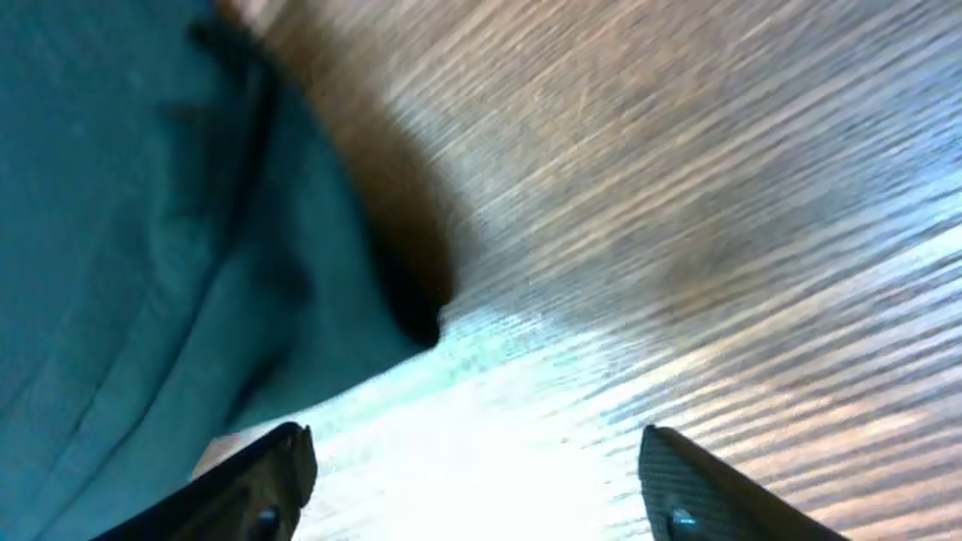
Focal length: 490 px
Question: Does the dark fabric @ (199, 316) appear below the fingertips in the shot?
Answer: no

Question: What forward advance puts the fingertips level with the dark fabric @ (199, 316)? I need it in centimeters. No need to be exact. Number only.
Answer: 6

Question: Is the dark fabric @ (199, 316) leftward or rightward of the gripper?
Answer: left

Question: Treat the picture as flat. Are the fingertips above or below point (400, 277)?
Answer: below

